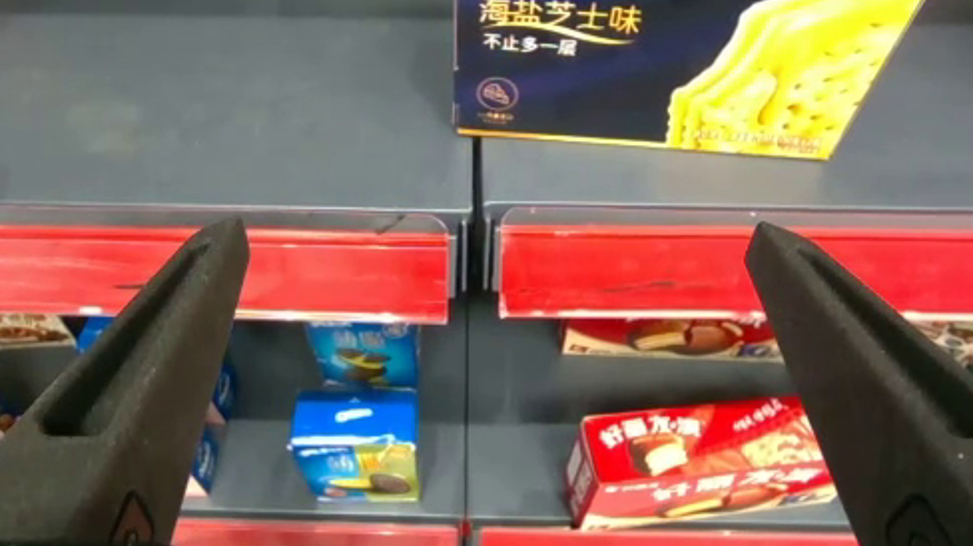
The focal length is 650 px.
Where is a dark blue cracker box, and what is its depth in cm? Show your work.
Pixel: (720, 22)
Edge pixels: (455, 30), (906, 30)
Size in the image = 906 − 455 = 451 px
Real size ≈ 15.7 cm
Distance from the camera = focal length × real size / size in the image = 650 × 15.7 / 451 = 22.6 cm
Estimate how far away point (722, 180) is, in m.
0.265
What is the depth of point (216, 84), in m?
0.314
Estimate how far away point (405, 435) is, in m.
0.498
